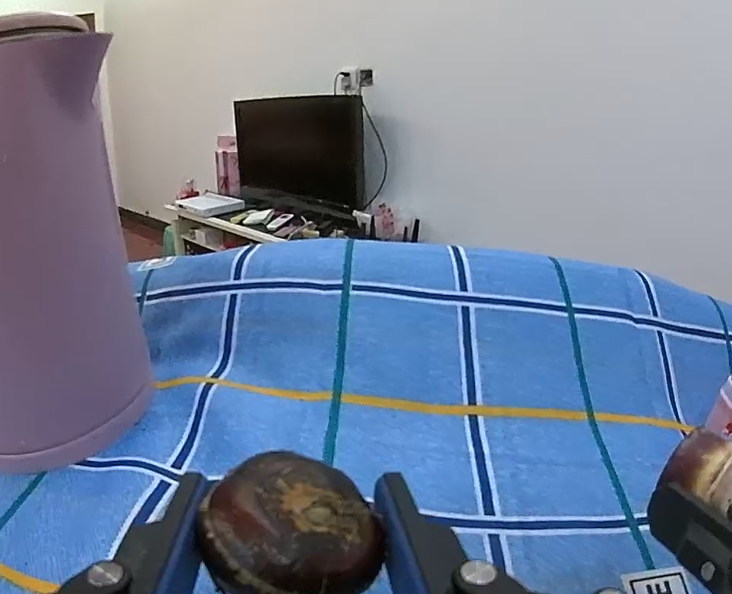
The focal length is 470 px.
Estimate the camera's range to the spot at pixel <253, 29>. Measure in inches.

About 80.2 inches

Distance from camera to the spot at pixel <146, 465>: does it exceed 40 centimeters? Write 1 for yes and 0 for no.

0

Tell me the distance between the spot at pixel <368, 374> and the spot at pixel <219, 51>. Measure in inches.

About 101.3 inches

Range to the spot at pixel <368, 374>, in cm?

About 27.6 centimeters

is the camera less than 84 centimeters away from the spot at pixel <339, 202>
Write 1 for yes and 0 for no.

0

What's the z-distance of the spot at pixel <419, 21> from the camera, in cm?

About 146.1 centimeters

